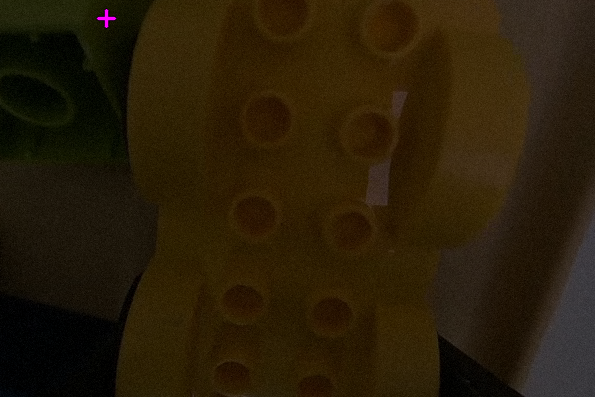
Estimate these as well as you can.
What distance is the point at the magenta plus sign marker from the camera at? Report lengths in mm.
61

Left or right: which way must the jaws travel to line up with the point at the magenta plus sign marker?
left

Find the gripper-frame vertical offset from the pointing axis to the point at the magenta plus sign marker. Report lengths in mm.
72 up

